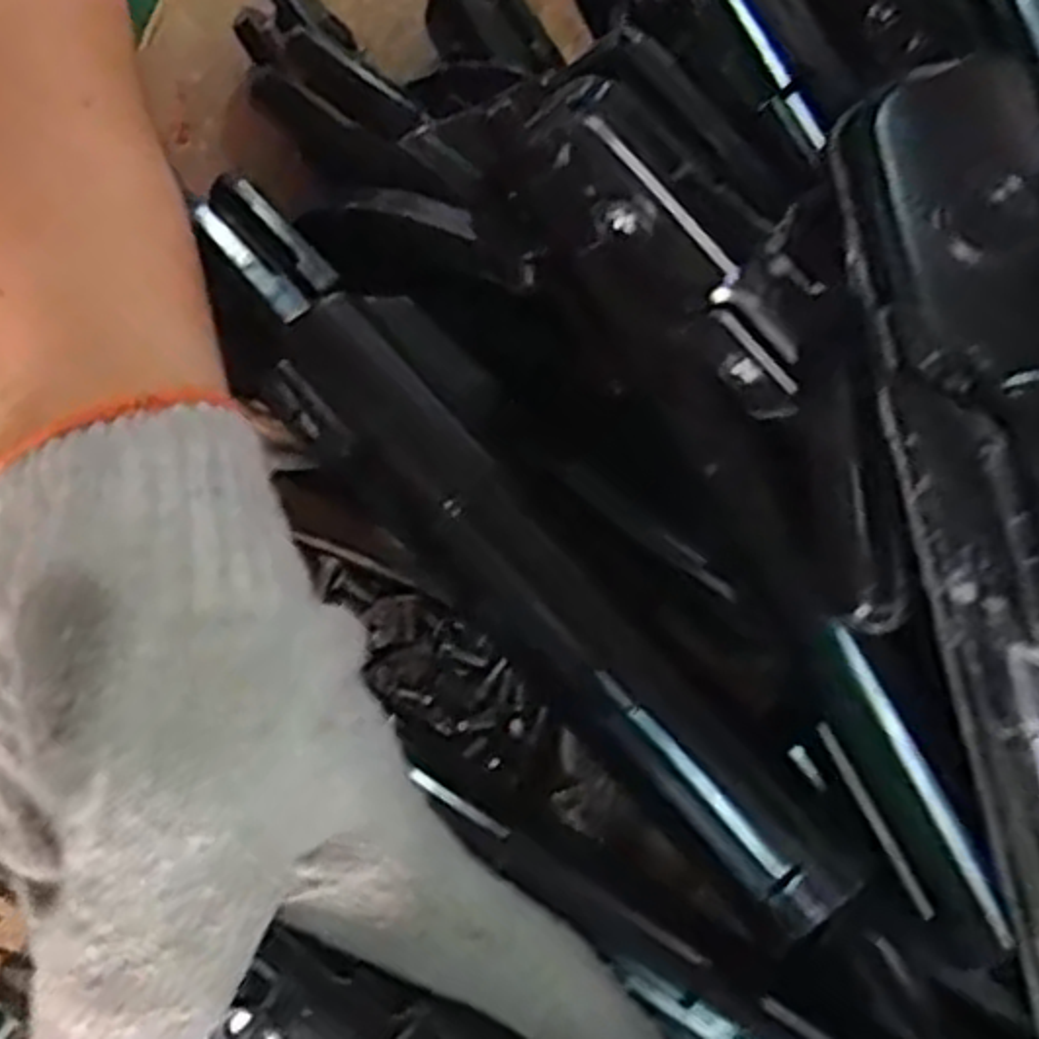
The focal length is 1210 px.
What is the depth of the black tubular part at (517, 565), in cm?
24.6
